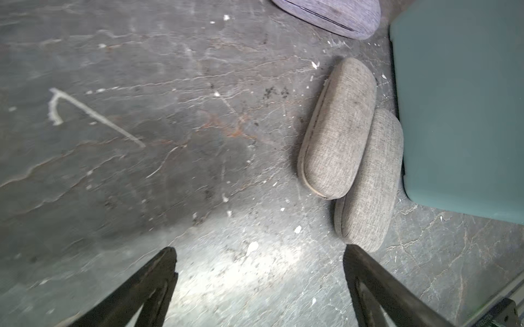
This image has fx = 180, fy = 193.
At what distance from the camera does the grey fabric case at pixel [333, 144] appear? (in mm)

Somewhere near 176 mm.

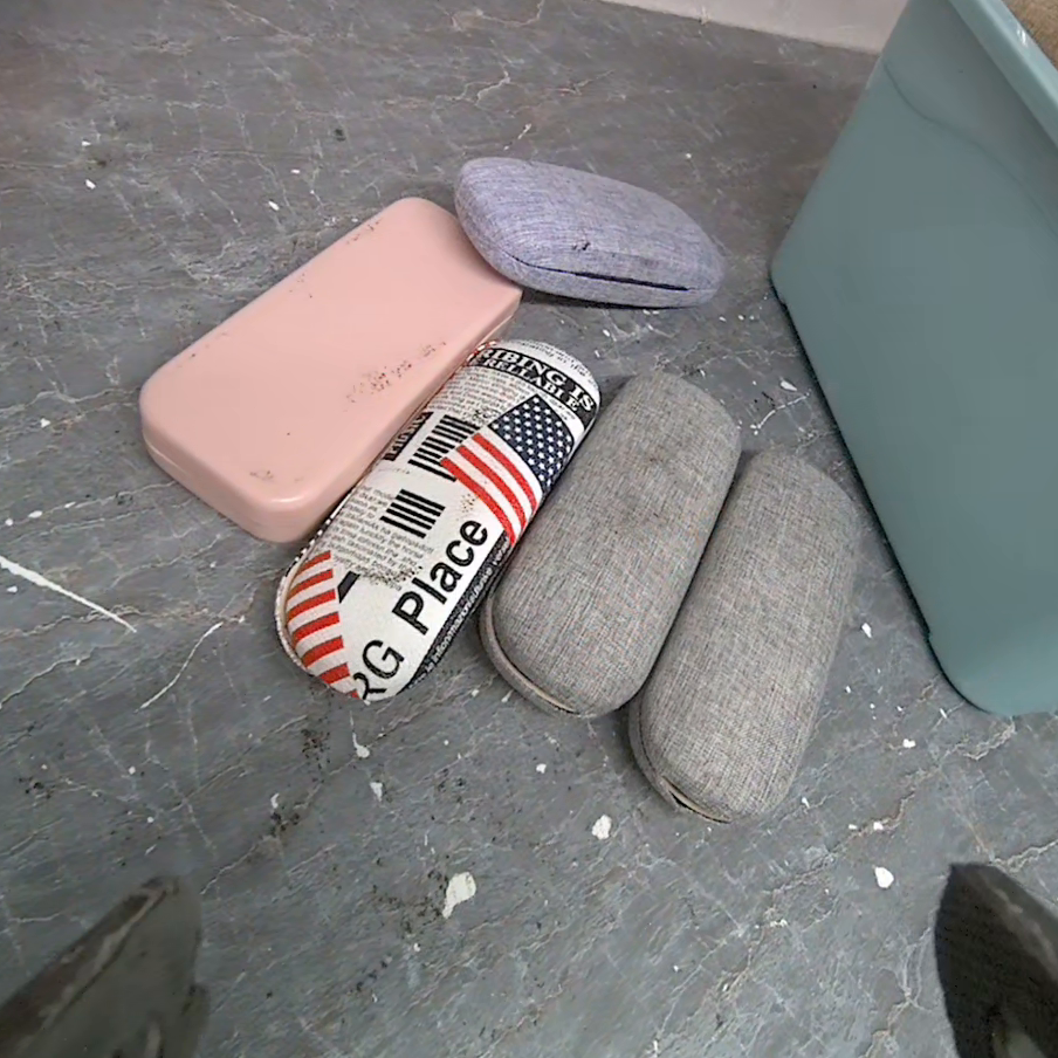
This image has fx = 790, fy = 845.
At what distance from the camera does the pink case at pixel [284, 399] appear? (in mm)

Somewhere near 277 mm.

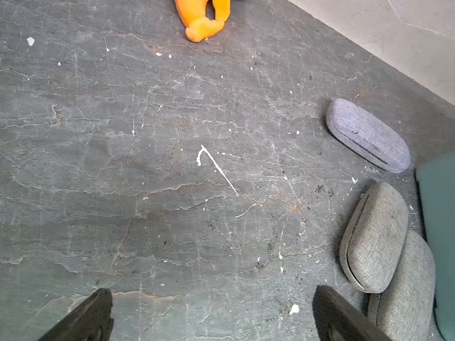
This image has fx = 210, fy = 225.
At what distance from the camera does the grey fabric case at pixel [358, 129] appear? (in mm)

Somewhere near 313 mm.

